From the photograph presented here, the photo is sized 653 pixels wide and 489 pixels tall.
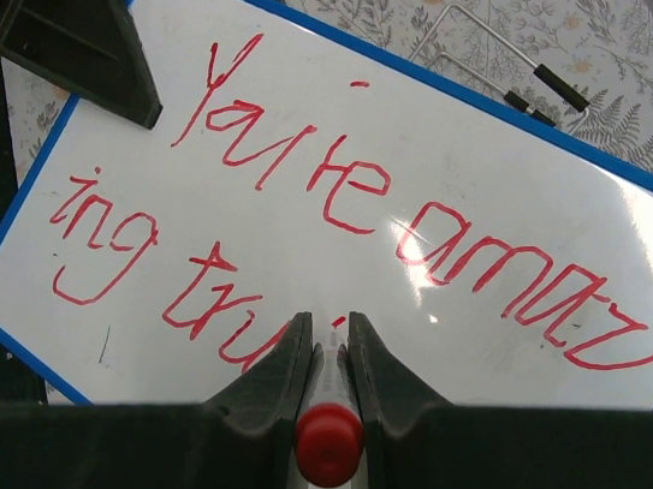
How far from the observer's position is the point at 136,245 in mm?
221

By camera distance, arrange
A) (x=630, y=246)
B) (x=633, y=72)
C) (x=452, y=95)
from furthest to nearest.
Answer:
(x=633, y=72) → (x=452, y=95) → (x=630, y=246)

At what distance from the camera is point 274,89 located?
0.21 m

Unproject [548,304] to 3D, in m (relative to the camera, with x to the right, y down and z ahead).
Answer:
(0.087, 0.023, 0.180)

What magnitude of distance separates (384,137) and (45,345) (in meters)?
0.19

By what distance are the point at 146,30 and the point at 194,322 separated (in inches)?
5.67

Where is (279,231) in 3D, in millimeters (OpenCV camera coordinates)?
(-20, -6, 207)

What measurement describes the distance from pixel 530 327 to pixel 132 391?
0.573 ft

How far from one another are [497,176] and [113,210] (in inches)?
6.85

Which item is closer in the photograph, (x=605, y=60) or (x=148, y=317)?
(x=148, y=317)

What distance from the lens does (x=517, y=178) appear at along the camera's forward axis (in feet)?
0.61

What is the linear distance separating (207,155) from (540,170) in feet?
0.47

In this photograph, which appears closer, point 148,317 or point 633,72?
point 148,317

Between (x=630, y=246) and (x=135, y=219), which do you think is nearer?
(x=630, y=246)

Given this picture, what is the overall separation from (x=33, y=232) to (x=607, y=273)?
26.0 cm

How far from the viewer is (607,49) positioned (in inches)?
20.35

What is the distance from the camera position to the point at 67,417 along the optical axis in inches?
1.36

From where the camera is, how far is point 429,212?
0.636 ft

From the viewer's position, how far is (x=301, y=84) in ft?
0.69

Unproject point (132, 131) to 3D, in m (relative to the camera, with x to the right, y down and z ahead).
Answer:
(-0.093, -0.054, 0.229)

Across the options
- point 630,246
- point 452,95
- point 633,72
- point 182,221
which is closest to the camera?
point 630,246

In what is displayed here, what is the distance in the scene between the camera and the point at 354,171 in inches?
7.96

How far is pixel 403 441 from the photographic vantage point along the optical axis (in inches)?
1.68
